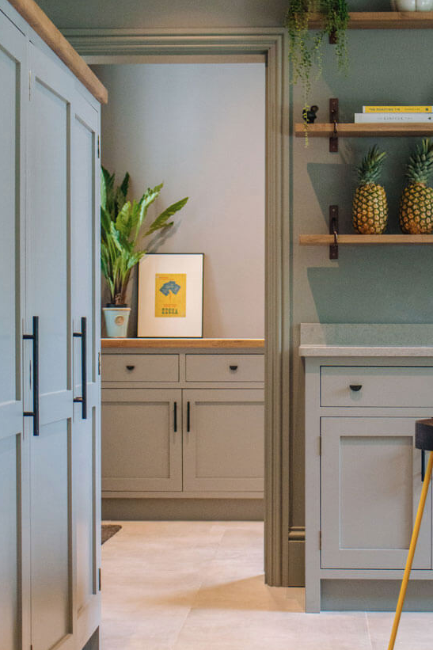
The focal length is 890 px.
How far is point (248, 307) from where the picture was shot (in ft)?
18.8

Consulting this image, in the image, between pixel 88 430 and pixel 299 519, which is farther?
pixel 299 519

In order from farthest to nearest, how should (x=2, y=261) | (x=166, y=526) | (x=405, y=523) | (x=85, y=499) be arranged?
(x=166, y=526)
(x=405, y=523)
(x=85, y=499)
(x=2, y=261)

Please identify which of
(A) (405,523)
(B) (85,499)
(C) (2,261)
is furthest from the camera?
(A) (405,523)

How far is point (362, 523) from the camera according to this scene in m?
3.28

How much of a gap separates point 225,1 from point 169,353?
203 cm

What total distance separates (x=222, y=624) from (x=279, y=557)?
59 centimetres

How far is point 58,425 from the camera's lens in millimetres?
2325

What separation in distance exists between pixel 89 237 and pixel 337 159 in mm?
1421

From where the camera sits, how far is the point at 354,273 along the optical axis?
376 cm

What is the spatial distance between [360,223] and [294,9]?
0.90 m

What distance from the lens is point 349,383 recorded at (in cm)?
333

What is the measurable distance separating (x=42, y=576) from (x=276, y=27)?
2563 millimetres

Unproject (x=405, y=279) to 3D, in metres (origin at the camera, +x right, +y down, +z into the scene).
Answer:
(0.80, -0.19, 3.75)

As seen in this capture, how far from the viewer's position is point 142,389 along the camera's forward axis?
5091 mm

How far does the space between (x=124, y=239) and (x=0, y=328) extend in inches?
148

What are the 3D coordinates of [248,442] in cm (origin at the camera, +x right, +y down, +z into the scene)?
(19, 68, 509)

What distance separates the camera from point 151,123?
5.83 meters

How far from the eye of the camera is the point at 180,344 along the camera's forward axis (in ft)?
16.7

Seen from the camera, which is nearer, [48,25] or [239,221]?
[48,25]

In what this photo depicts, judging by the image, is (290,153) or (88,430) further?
(290,153)

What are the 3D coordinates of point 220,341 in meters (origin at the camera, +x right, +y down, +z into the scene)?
(0.02, 0.10, 5.10)

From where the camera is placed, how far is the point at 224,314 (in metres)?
5.75
